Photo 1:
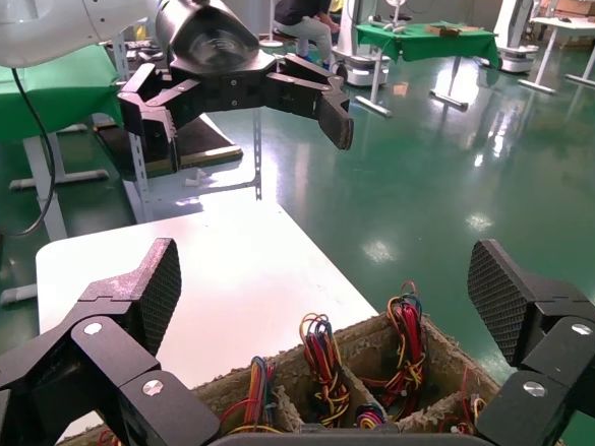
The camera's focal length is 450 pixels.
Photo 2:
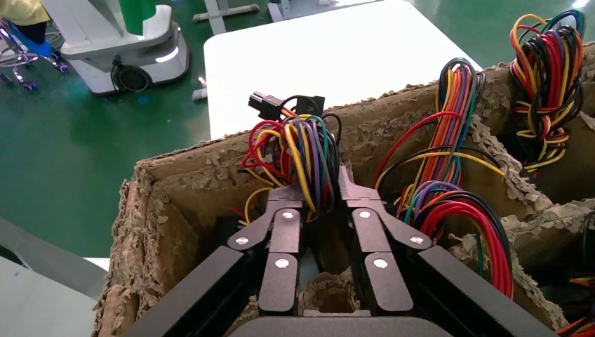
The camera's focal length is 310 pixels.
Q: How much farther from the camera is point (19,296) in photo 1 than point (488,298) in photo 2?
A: 5.6 feet
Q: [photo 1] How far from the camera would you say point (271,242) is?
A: 3.5 feet
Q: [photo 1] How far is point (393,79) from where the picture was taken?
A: 16.0 feet
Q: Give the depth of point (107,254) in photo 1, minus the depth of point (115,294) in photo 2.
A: 2.9 feet
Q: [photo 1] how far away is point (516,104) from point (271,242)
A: 13.5 feet
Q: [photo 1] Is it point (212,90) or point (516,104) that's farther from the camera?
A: Point (516,104)
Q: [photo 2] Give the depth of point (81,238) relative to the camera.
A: 4.3 feet
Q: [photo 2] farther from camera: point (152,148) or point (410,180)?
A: Point (152,148)
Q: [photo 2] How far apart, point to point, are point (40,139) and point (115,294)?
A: 7.2 feet
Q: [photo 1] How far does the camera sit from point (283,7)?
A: 14.8 feet
